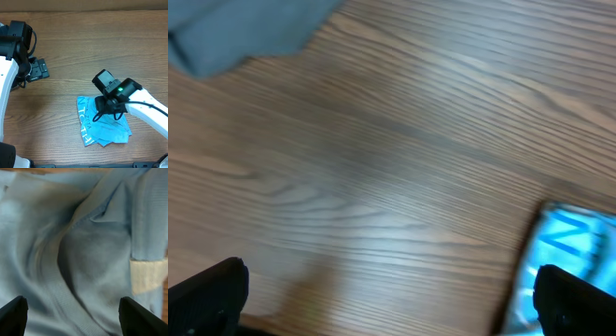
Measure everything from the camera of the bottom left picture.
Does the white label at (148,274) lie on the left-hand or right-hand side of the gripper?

right

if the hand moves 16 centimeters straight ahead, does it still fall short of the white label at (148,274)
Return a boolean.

false

